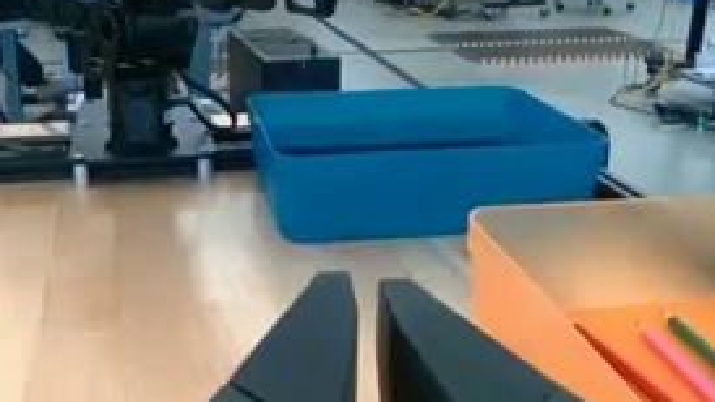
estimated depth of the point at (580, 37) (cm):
533.9
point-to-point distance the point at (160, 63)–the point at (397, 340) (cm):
67.1
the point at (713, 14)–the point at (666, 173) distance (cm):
182.5
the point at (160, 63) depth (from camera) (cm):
72.7
